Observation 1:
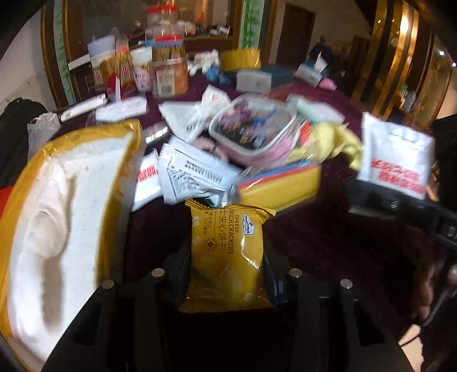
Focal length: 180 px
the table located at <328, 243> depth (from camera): 0.146 m
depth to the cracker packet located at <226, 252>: 0.102 m
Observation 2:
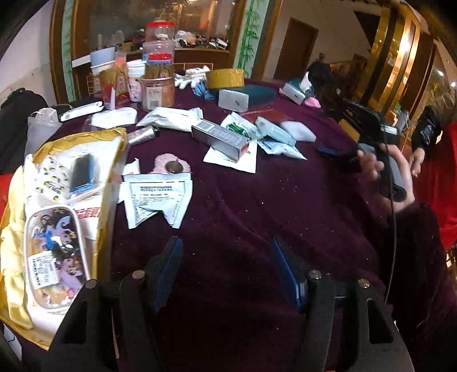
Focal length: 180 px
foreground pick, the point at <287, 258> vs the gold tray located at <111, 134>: the point at <287, 258>
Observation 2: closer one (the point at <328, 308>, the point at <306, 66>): the point at <328, 308>
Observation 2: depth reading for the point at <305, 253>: 0.185 m
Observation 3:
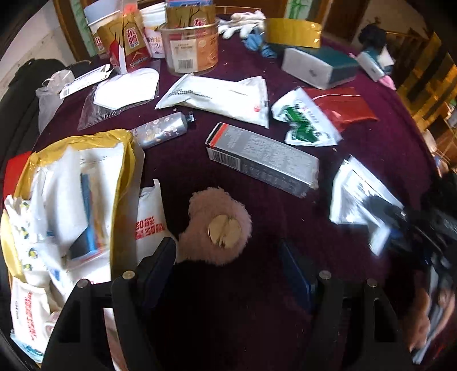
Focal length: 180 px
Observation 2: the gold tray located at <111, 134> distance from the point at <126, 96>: 0.202 m
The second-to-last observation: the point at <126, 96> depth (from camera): 0.330 m
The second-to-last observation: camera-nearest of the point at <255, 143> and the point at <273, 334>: the point at <273, 334>
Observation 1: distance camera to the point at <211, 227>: 0.110 m
